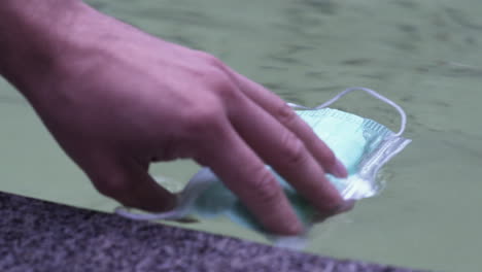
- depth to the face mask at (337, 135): 50 centimeters.
